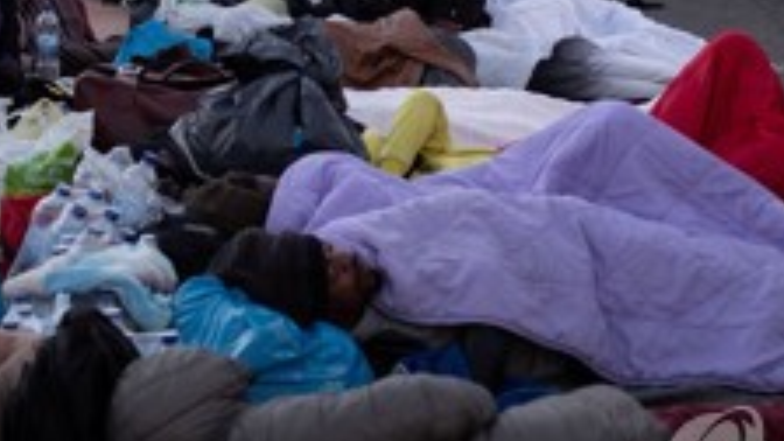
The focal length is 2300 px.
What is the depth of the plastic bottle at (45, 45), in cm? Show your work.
Edges: (47, 7), (47, 81)
Actual size ≈ 31.8 cm
Size in pixels = 81 − 7 = 74 px
Distance = focal length × actual size / size in pixels = 2300 × 31.8 / 74 = 988.4 cm
